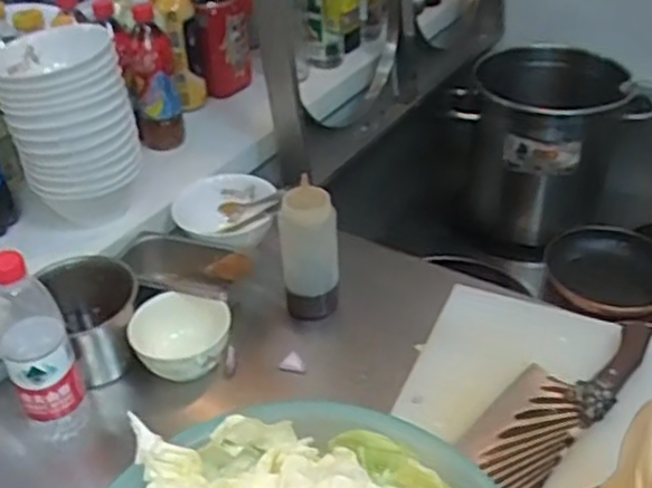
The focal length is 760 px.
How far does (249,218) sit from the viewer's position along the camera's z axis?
3.501ft

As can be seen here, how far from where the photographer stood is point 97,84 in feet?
3.036

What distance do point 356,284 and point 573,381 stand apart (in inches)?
20.00

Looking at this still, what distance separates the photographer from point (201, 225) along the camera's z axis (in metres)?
1.167

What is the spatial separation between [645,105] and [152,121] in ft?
3.262

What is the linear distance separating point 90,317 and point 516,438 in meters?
0.521

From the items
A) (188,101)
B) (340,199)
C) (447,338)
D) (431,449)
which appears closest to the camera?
(431,449)

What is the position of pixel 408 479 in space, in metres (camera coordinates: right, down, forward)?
(0.069, 0.197, 0.639)

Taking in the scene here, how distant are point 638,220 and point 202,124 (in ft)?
3.112

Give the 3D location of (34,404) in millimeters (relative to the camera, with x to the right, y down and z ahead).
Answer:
(-300, 165, 785)

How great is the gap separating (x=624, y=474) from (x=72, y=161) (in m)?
0.798

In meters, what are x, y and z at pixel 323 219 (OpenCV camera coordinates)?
(-0.003, -0.029, 0.894)

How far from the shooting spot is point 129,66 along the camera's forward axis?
113.2cm

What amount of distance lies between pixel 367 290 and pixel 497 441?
53.7cm

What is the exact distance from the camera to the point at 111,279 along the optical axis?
0.926 m

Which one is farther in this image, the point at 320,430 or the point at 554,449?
the point at 554,449

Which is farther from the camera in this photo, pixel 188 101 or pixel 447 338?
pixel 188 101

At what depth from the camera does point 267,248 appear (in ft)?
3.470

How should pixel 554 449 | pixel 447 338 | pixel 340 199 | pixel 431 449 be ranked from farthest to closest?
pixel 340 199 → pixel 447 338 → pixel 554 449 → pixel 431 449

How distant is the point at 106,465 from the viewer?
3.055 ft

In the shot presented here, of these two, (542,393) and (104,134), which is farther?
(104,134)

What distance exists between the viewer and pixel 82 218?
3.383 ft

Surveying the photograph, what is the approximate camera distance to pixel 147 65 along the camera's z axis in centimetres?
112.2
